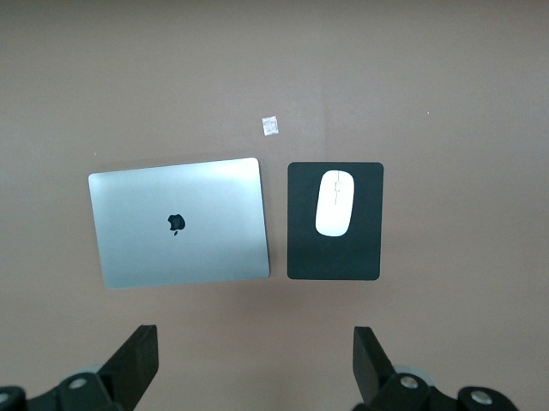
<question>How far would I have to move to get from point (417, 51) to point (37, 89) in a straight line?
Options: 65 centimetres | 120 centimetres</question>
<answer>65 centimetres</answer>
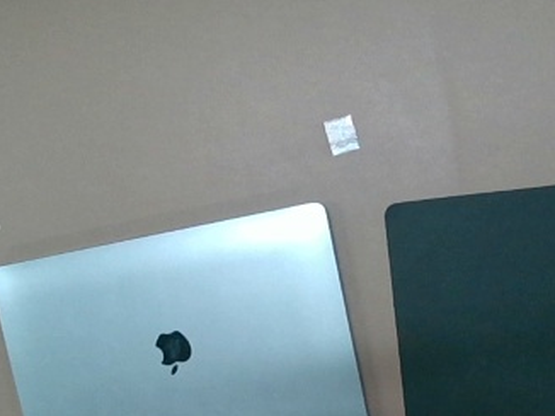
<question>How far would I have to move to get from point (87, 353) to point (137, 261) in a straight line?
Options: 9 centimetres | 15 centimetres | 6 centimetres</question>
<answer>9 centimetres</answer>
